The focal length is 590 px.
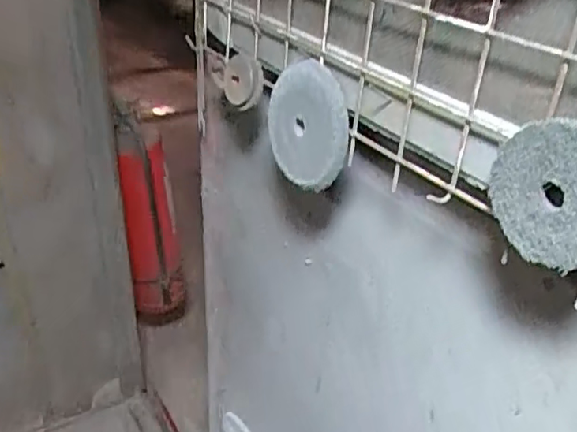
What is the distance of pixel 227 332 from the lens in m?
0.956

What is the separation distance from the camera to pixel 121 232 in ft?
5.258

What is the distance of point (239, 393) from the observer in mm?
952

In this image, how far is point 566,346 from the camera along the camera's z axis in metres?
0.438

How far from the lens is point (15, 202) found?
1.547 meters

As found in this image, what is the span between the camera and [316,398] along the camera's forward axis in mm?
809

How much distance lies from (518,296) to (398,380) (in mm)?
268

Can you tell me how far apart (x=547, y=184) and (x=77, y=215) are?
1439 millimetres

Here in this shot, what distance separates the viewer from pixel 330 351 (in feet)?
2.509

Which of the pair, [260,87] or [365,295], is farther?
[365,295]

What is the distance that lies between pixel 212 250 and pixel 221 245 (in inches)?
1.11

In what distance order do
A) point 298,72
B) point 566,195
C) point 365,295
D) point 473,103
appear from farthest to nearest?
point 365,295 > point 298,72 > point 473,103 > point 566,195

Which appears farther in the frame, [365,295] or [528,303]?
[365,295]

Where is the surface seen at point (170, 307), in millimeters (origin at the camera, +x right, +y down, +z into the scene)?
(-321, 249, 1624)

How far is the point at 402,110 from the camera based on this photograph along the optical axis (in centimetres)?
45.8

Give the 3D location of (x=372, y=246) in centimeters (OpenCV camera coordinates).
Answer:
(9.2, 3.3, 64.1)

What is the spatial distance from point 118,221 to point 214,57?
3.252 ft

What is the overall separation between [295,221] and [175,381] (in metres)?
1.133

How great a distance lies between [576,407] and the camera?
0.450 meters

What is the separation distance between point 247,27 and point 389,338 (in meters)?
0.384

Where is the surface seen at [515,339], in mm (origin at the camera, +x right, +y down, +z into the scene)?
(193, 105, 500)

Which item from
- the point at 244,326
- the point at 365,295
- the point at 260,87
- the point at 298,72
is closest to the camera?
the point at 298,72

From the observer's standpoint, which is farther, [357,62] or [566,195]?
[357,62]
